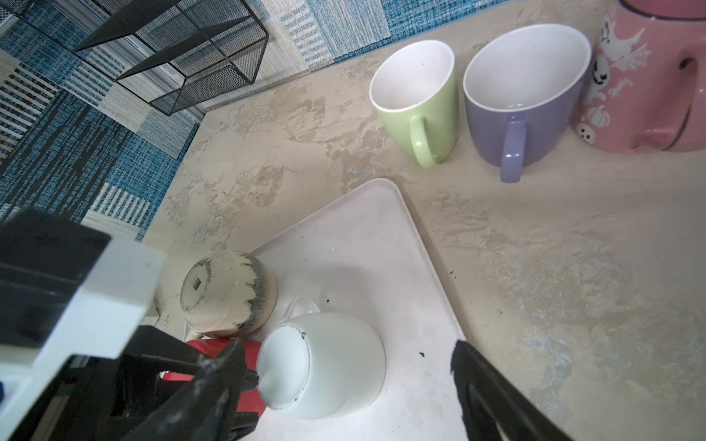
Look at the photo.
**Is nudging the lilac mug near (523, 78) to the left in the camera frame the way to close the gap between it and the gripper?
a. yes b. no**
a.

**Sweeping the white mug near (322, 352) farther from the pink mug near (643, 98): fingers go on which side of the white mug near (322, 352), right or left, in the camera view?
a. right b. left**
a.

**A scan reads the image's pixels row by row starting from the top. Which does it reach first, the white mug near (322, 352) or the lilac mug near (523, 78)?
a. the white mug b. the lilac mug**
b.

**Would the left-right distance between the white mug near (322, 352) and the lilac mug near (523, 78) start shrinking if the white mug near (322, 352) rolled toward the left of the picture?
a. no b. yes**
a.

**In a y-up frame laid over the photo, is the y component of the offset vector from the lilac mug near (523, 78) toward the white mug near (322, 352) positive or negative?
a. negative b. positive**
a.

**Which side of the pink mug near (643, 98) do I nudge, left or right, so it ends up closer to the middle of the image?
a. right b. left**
a.

